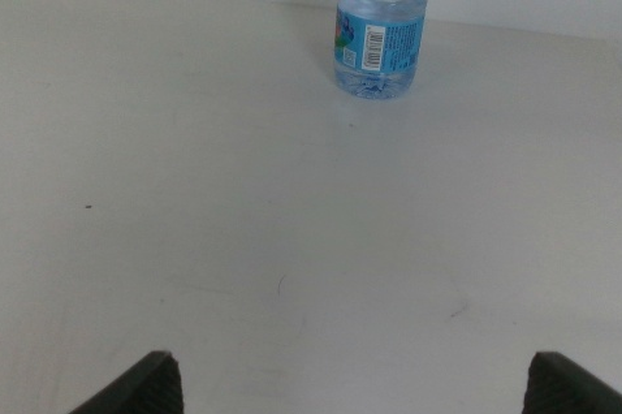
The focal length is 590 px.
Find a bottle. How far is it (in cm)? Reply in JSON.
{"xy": [379, 24], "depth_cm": 43.4}
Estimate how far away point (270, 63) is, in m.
0.50
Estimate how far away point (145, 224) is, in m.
0.34
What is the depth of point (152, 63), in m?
0.49
